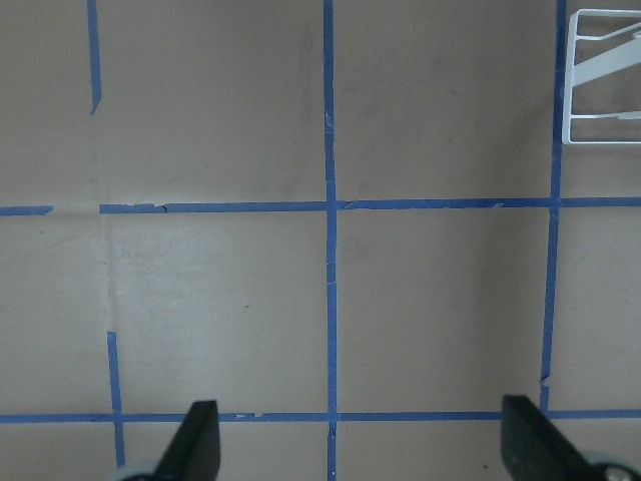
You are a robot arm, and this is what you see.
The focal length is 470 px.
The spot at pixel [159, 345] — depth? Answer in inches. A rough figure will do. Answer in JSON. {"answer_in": 21}
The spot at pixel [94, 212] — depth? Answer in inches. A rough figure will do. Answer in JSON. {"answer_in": 20}
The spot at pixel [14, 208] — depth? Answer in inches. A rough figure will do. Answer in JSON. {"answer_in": 20}
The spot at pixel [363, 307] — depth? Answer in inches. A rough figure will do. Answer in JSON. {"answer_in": 20}
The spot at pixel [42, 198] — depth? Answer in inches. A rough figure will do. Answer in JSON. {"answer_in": 20}
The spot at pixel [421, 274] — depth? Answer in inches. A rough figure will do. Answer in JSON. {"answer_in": 20}
